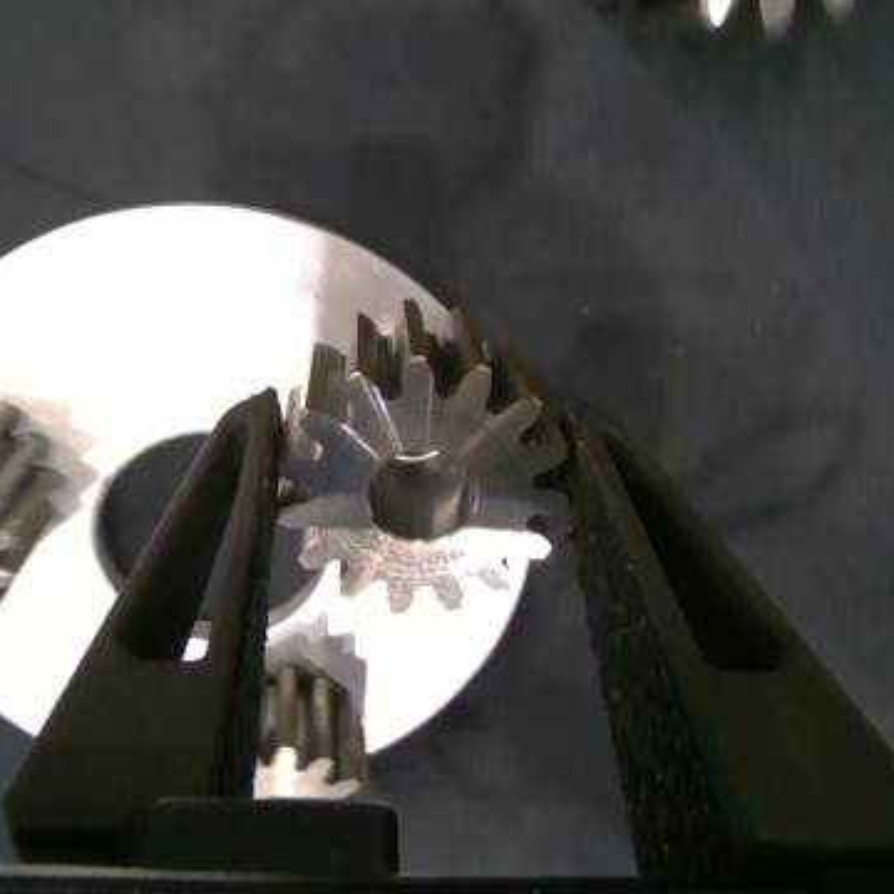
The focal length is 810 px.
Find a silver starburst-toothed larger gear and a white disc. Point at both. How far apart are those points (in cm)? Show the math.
Silver starburst-toothed larger gear: at (425, 510), depth ~ 11.6 cm
White disc: at (147, 314), depth ~ 15.3 cm
Offset across the image ~ 6.0 cm
Depth offset = 15.3 - 11.6 = 3.7 cm
Distance = sqrt(offset across the image**2 + depth offset**2) = sqrt(6.0**2 + 3.7**2) = 7.0 cm
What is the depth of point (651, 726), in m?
0.083
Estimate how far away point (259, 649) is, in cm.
9.2
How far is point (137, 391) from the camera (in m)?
0.160
